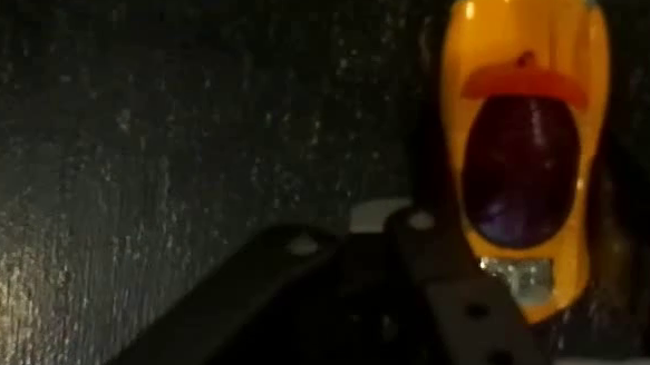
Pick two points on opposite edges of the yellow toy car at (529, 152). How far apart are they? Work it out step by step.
True size ≈ 2.7 cm
Edge pixels: (446, 147), (594, 156)
Size in pixels = √((594 - 446)² + (156 - 147)²) = 148 px
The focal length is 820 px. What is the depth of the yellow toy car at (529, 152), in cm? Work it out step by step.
Distance = focal length · true size / size in pixels = 820 · 2.7 / 148 = 15.0 cm
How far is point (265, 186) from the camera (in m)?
0.173
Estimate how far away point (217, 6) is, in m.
0.160
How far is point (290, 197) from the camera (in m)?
0.174
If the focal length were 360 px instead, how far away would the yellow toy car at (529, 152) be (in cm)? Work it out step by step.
Distance = focal length · true size / size in pixels = 360 · 2.7 / 148 = 6.6 cm
